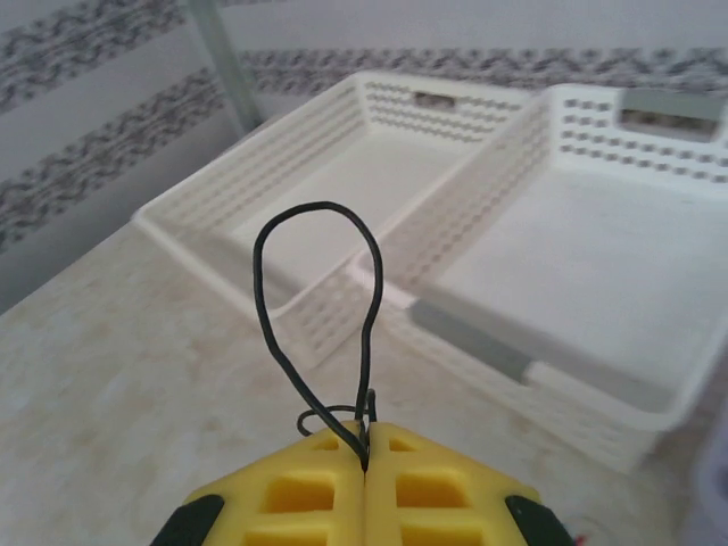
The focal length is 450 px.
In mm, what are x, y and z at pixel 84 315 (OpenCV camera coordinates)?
(-306, 41, 486)

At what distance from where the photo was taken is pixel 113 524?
1.009ft

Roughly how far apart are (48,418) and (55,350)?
0.09m

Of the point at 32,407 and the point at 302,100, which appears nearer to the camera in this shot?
the point at 32,407

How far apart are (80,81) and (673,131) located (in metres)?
0.68

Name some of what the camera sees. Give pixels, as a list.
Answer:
- black cable (259, 256)

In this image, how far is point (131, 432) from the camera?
359mm

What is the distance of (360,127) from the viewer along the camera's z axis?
60.5cm

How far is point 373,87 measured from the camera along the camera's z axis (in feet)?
1.86

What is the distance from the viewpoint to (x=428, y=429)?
0.994 ft

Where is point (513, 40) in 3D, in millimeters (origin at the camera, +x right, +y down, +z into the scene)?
(152, -242, 451)

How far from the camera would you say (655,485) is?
9.74 inches

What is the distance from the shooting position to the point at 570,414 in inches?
9.55

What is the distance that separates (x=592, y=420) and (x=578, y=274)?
0.525ft

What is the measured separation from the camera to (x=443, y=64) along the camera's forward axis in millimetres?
516

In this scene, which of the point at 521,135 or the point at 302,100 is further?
the point at 302,100

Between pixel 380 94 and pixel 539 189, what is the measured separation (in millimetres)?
244

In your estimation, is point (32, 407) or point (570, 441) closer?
point (570, 441)
